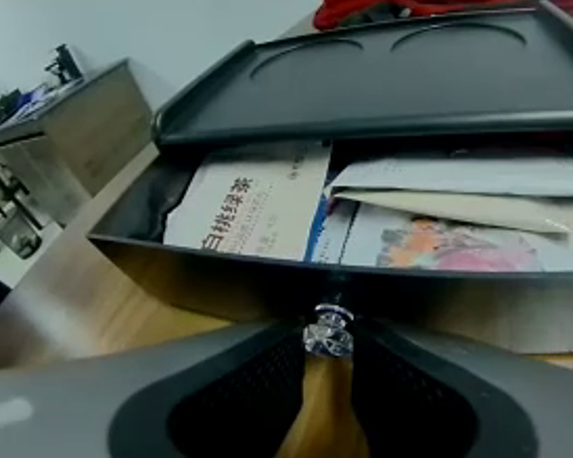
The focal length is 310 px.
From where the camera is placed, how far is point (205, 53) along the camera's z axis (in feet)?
3.459

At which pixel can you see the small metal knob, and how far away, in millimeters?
[325, 331], 110 millimeters

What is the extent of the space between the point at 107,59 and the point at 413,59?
5.195ft

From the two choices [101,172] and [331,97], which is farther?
[101,172]

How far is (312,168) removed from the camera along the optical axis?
0.150 metres

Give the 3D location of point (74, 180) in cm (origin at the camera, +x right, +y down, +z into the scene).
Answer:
(-86.7, -16.6, 118.4)

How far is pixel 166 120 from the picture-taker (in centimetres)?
18.1

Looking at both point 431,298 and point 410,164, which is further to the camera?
point 410,164

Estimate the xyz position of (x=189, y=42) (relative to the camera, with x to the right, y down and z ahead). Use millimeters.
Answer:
(-384, -677, 1044)

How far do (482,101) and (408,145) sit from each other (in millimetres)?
39

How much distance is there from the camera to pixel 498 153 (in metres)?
0.114

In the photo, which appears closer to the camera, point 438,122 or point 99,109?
point 438,122

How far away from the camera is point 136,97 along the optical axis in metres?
1.308

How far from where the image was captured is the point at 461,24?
171 millimetres

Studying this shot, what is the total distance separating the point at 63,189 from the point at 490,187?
163.6 centimetres

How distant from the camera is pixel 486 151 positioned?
11.8 centimetres

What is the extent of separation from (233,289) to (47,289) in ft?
0.631

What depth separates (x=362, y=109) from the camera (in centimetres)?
13.5
